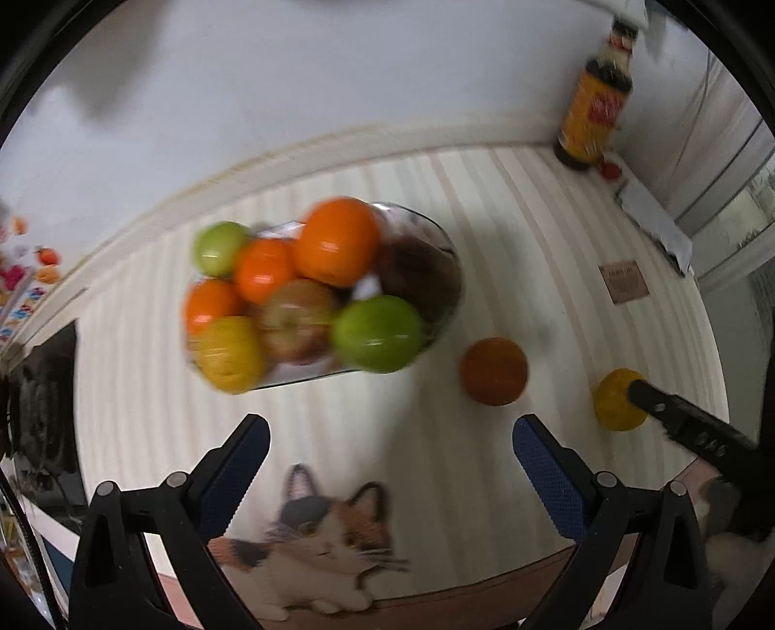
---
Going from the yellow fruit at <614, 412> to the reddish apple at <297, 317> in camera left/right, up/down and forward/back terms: 25.7 centimeters left, 7.9 centimeters up and 0.6 centimeters forward.
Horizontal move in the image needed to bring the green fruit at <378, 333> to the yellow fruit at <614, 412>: right.
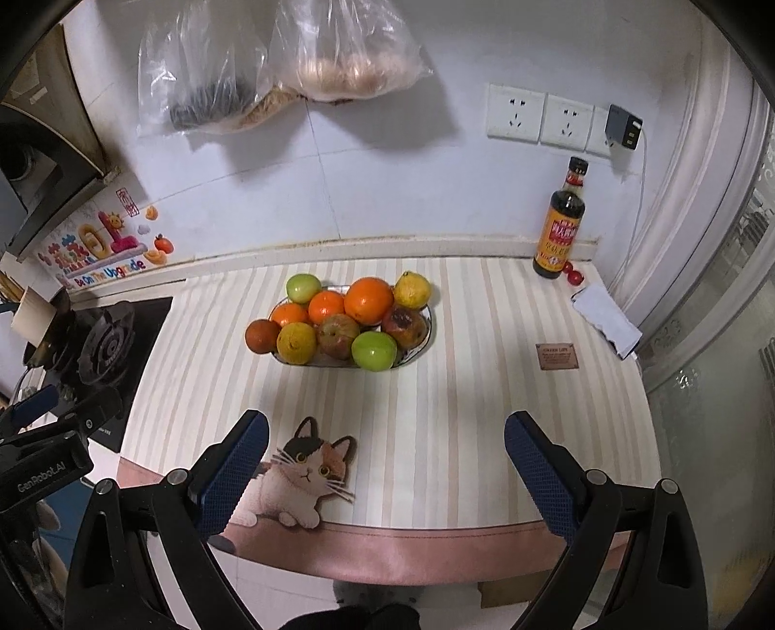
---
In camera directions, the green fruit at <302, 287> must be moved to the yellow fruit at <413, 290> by 17.7 centimeters right, 1.1 centimeters down and 4.3 centimeters back.
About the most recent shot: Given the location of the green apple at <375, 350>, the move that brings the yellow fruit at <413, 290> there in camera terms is 5.3 centimeters left, 8.6 centimeters down and 4.8 centimeters back.
